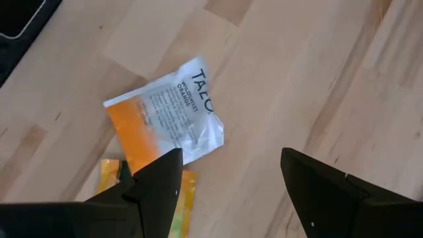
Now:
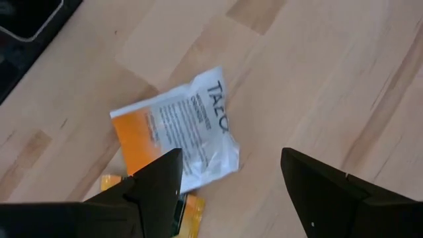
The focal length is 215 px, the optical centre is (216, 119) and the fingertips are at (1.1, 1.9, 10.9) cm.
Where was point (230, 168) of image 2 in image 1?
[217, 144]
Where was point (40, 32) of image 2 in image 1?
[25, 30]
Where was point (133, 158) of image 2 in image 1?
[129, 143]
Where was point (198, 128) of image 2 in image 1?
[186, 111]
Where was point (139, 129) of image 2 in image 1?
[133, 116]
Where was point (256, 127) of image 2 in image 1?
[236, 107]
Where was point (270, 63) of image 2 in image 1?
[246, 51]
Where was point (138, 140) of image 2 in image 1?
[132, 126]
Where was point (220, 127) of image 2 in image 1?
[205, 109]
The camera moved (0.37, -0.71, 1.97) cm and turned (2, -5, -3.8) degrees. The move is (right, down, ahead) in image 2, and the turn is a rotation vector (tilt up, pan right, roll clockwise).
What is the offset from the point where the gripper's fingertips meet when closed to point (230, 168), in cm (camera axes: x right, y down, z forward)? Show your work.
Match in image 1: (217, 144)
Lens distortion: small
With the camera's turn undone = (217, 144) rotated by (-2, 5, 3.8) degrees = (234, 152)
Disparity in y = 152 - 168 = -16 px
Pixels from centre = 152 - 119 = 33 px
Depth = (focal length · move down - pixels from centre · move ahead) / disparity = (215 · (-0.71) - 33 · 1.97) / (-16) = (-152.65 - 65.01) / (-16) = -217.66 / (-16) = 13.6 cm
Right of the camera = (x - centre x) · depth / focal length = (230 - 216) · 13.6 / 215 = 0.9 cm
Down from the camera = (y - centre y) · depth / focal length = (168 - 119) · 13.6 / 215 = 3.1 cm
From the fingertips = (right, down, depth) - fingertips = (0.9, 3.1, 13.6) - (1.1, 1.9, 10.9) = (-0.2, 1.2, 2.7) cm
Would the fingertips close on that exact spot? no
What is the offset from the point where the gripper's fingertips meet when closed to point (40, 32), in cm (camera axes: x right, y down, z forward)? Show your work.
Match in image 1: (25, 30)
Lens distortion: small
With the camera's turn undone = (25, 30) rotated by (-2, 5, 3.8) degrees = (64, 33)
Disparity in x = 64 - 40 = 24 px
Pixels from centre = 64 - 216 = -152 px
Depth = (focal length · move right - pixels from centre · move ahead) / disparity = (215 · 0.37 - (-152) · 1.97) / 24 = (79.55 - (-299.44)) / 24 = 378.99 / 24 = 15.8 cm
Right of the camera ≈ -13.1 cm
Down from the camera ≈ -6.5 cm
From the fingertips = (right, down, depth) - fingertips = (-13.1, -6.5, 15.8) - (1.1, 1.9, 10.9) = (-14.2, -8.4, 4.9) cm
Would the fingertips close on that exact spot? no
